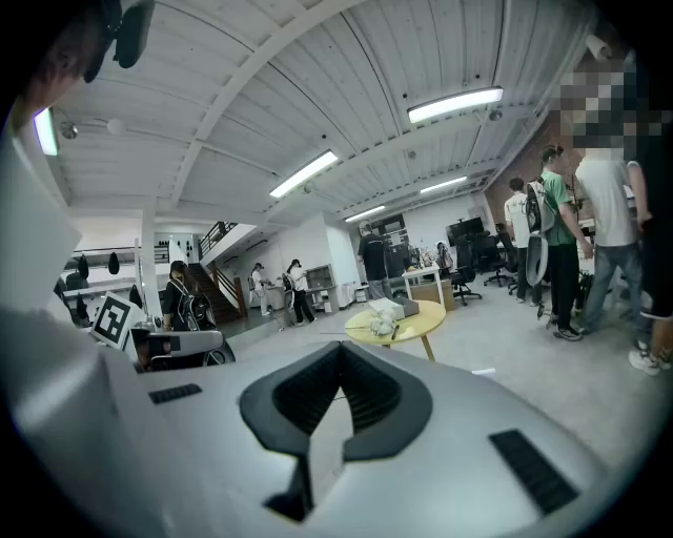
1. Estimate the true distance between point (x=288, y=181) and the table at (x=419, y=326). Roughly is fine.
Approx. 8 ft
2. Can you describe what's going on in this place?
This is a wide fisheye view of a bright indoor workspace with a white ceiling, long ceiling lights and a staircase toward the left. Several people are standing around the room, some wearing backpacks, and there are office chairs and tables. A gripper with dark jaws is in the foreground.
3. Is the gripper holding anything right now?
No, nothing.
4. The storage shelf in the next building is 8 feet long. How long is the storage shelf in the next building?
The storage shelf in the next building is 8 feet long.
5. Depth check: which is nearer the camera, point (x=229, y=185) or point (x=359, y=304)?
Point (x=229, y=185)
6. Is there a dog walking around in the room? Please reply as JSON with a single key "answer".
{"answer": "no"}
